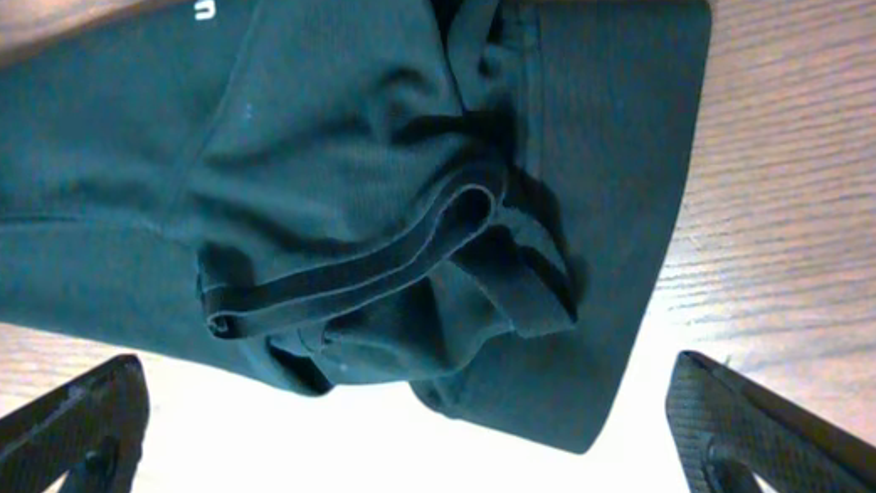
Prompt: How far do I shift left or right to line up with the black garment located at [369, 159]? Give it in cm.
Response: 1.6 cm left

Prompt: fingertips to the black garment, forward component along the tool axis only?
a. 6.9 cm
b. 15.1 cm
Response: b

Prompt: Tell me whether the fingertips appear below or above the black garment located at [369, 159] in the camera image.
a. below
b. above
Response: a

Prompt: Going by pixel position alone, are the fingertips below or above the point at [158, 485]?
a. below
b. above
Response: b

